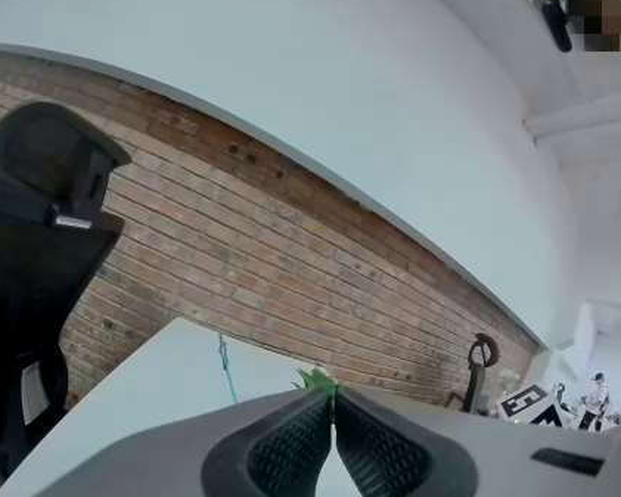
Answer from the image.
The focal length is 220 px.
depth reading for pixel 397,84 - 0.808 m
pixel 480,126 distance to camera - 0.970 m
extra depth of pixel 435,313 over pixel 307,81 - 0.362 m
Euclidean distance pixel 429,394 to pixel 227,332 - 1.245 m
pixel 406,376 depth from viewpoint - 1.021 m
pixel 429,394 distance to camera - 1.089 m
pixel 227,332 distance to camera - 0.771 m
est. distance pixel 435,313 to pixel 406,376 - 0.388 m
